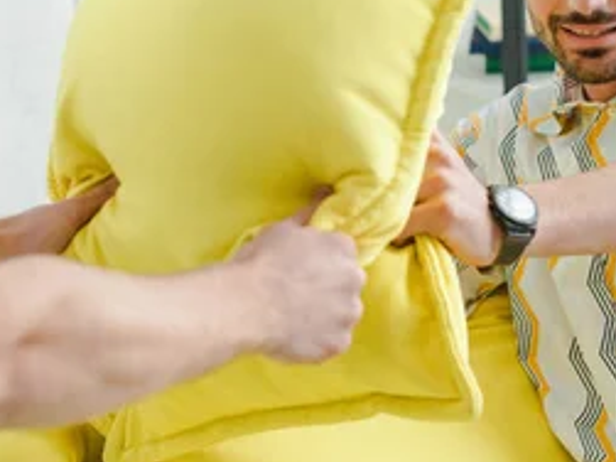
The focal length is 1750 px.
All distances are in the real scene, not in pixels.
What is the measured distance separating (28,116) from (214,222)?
145cm

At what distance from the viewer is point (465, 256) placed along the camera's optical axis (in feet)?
4.91

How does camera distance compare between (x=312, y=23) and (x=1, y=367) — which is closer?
(x=1, y=367)

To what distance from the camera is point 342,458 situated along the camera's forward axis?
1728 millimetres

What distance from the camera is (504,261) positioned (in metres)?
1.54

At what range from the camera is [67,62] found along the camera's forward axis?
1.52 m

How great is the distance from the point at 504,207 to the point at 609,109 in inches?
18.4

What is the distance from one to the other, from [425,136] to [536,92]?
70 centimetres

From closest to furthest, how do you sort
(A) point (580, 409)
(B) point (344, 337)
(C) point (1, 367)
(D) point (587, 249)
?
(C) point (1, 367) < (B) point (344, 337) < (D) point (587, 249) < (A) point (580, 409)

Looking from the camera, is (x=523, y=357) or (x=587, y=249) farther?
(x=523, y=357)

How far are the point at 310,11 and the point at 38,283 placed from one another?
1.24ft

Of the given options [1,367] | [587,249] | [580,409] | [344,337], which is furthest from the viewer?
[580,409]

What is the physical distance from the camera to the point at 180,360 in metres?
1.11

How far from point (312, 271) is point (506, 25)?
1.70 m

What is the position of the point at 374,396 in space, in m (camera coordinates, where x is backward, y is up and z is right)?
(-1.43, -0.13, 0.05)

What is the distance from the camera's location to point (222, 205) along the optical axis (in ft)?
4.43

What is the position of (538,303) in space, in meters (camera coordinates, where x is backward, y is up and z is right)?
(-1.92, -0.08, 0.25)

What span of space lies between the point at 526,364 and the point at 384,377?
1.83 ft

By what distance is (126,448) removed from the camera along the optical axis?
5.07 ft

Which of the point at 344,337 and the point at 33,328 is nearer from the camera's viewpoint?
the point at 33,328

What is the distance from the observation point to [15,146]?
9.03 feet

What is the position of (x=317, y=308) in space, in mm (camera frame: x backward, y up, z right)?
(-1230, -54, 7)

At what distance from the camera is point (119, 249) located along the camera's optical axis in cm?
143
